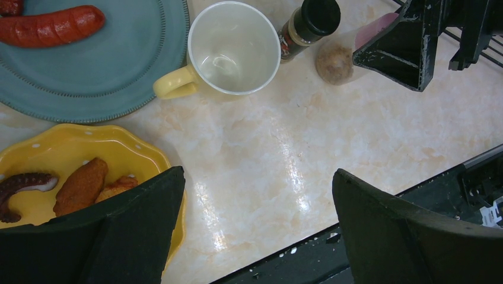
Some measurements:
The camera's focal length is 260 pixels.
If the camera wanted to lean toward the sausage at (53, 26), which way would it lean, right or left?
Left
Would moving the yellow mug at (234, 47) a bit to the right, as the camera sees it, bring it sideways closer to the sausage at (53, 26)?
No
